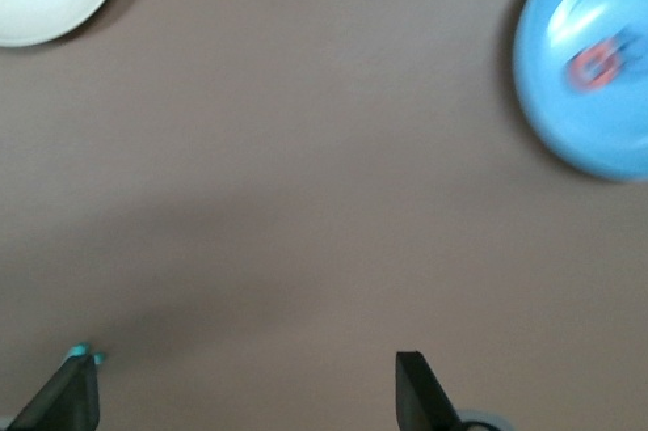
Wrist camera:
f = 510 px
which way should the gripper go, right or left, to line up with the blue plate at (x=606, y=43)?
right
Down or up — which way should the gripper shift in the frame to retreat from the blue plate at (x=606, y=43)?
down
